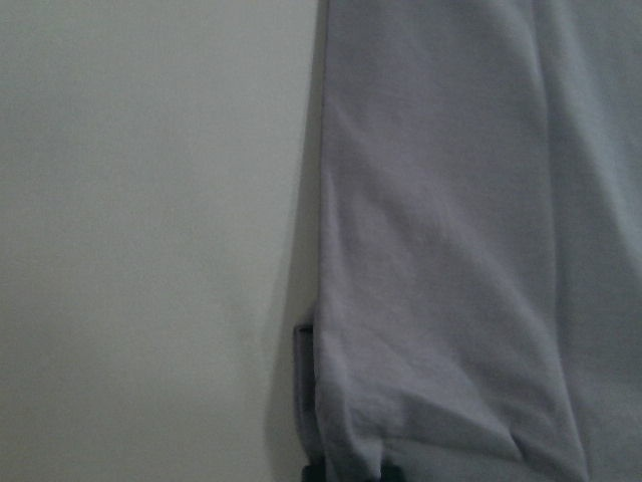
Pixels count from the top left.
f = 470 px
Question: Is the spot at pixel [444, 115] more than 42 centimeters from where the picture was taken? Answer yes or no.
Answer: No

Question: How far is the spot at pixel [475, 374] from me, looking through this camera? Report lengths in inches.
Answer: Approximately 7.0 inches.

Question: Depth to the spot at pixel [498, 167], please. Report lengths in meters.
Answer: Around 0.202 meters.

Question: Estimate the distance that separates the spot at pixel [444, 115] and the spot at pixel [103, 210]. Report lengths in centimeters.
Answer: I'd say 14.2 centimeters.

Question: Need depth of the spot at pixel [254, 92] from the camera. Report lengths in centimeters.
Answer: Looks like 18.6 centimeters.

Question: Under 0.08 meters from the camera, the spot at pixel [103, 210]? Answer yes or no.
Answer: No

